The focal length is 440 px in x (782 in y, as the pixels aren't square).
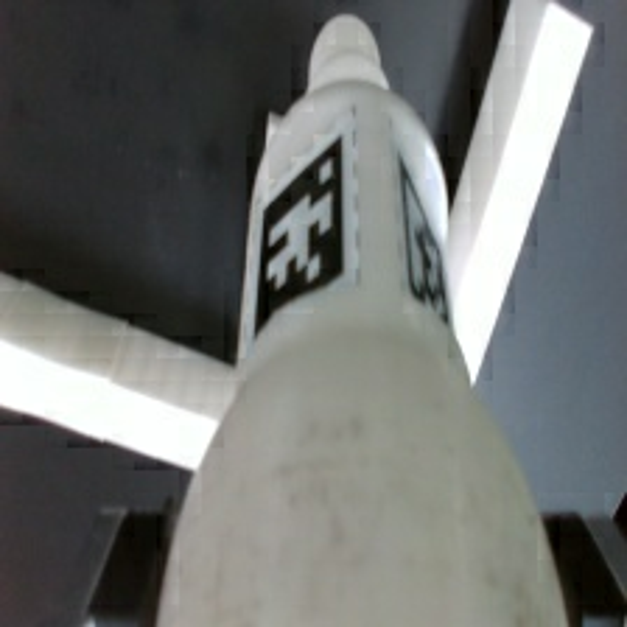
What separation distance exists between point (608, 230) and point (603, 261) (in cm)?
1.0

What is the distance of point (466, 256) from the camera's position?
0.685 feet

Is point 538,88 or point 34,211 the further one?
point 34,211

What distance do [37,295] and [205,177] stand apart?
92 mm

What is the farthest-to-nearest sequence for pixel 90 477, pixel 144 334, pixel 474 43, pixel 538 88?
pixel 90 477 > pixel 144 334 > pixel 474 43 > pixel 538 88

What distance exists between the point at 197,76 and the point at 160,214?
0.044 metres

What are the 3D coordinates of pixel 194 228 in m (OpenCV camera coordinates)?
(-0.062, -0.023, 0.223)

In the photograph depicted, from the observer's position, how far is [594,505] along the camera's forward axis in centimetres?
30.0

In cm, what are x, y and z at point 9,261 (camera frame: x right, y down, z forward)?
(-15.4, -1.3, 22.1)

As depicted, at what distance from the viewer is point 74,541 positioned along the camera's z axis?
0.275 m

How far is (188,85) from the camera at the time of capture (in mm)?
204

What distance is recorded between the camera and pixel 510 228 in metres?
0.201

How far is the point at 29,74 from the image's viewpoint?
7.77 inches

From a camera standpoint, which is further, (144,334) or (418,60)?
(144,334)

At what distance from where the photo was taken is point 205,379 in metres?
0.234

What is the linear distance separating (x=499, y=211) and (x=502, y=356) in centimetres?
7.8

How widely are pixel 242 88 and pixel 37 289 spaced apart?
12.1 centimetres

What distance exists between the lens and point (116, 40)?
196 mm

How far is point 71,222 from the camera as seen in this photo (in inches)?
8.58

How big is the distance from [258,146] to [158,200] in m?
0.052

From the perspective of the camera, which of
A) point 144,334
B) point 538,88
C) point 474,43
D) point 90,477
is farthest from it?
point 90,477

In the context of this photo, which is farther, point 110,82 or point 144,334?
point 144,334

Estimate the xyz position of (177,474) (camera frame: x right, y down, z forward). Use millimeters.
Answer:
(-84, 56, 267)
